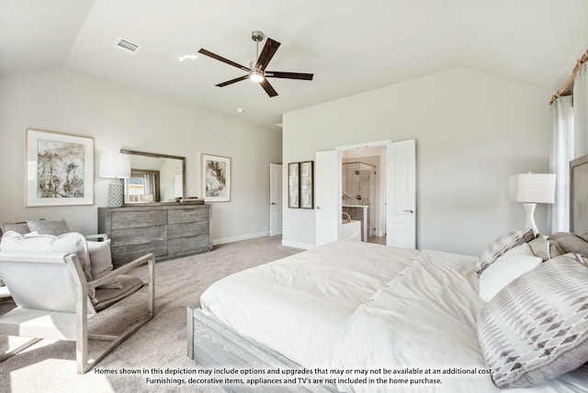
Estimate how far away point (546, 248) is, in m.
1.33
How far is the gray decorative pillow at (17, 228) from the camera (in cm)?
270.9
